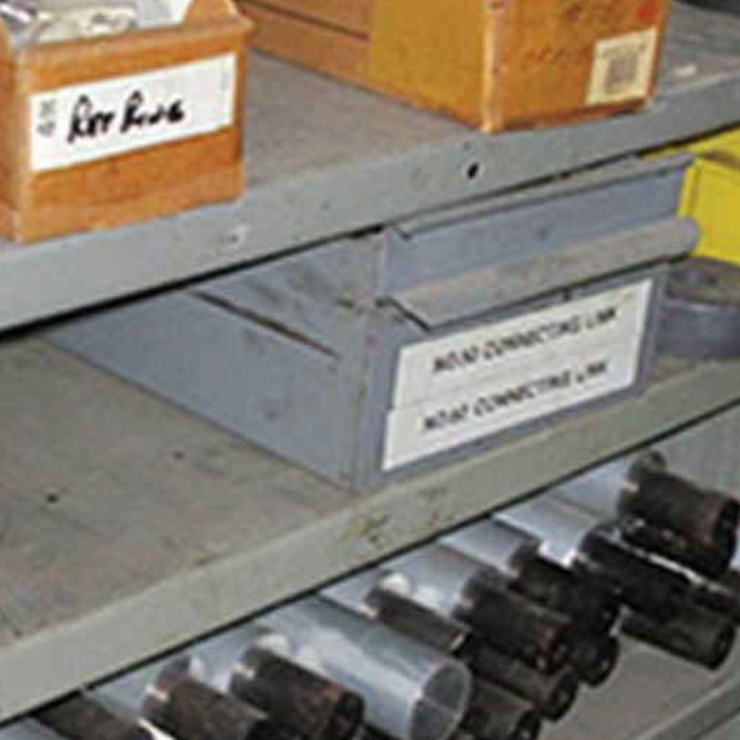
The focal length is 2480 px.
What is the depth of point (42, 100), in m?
1.218
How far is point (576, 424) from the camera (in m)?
1.679
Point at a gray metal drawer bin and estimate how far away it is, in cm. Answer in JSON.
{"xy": [417, 325], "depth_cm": 152.3}
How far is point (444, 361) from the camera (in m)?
1.551
